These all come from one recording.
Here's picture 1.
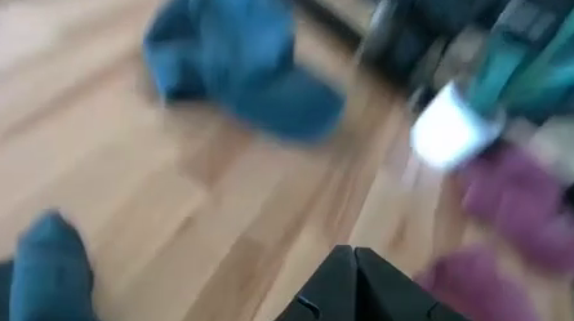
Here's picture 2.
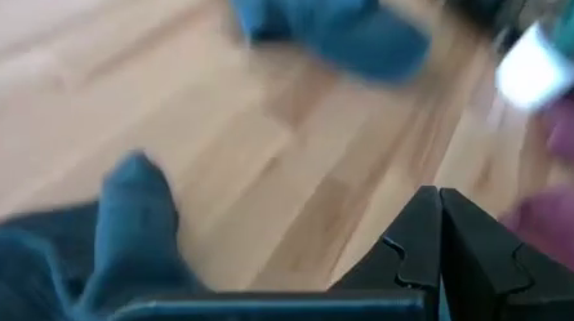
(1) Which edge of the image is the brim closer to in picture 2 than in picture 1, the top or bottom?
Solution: top
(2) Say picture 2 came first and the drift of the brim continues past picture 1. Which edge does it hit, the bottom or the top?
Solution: the bottom
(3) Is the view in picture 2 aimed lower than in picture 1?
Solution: yes
